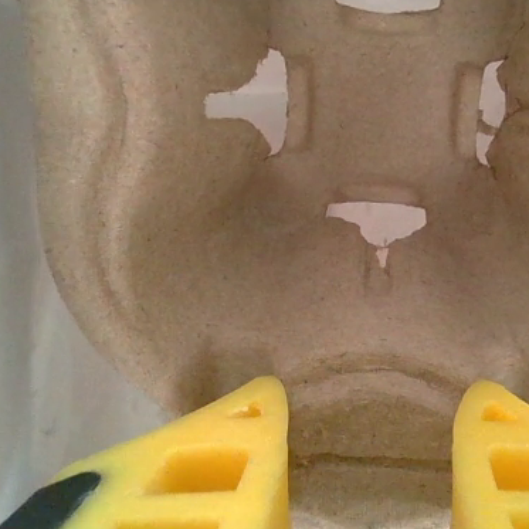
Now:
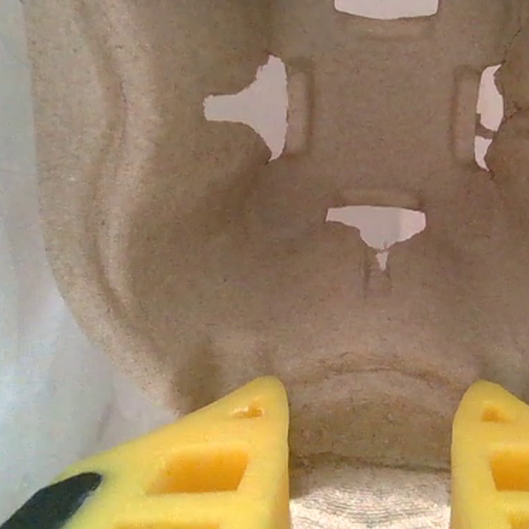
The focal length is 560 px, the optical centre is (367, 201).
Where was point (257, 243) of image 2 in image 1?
moved
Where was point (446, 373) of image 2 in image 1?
moved
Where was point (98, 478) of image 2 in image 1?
on the gripper
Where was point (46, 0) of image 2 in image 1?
moved
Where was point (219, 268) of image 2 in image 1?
moved
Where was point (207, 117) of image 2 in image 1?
moved
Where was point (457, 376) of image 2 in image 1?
moved
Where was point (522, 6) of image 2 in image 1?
moved
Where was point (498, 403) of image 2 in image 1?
moved
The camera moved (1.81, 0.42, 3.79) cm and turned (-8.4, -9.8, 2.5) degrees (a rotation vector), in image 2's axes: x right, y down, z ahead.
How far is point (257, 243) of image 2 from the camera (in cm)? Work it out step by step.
Same point in image 1: it moved, so can't triangulate
Depth ≈ 11.8 cm
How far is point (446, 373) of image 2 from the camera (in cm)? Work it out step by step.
Same point in image 1: it moved, so can't triangulate
Depth ≈ 8.9 cm
